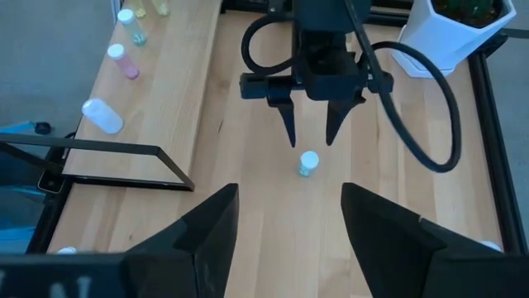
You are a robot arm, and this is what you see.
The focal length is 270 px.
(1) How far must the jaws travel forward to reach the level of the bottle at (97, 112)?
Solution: 0.283 m
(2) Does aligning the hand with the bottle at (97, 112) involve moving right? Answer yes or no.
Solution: no
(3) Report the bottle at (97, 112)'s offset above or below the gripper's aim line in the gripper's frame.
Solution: down 0.033 m
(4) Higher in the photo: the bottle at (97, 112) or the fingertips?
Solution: the bottle at (97, 112)
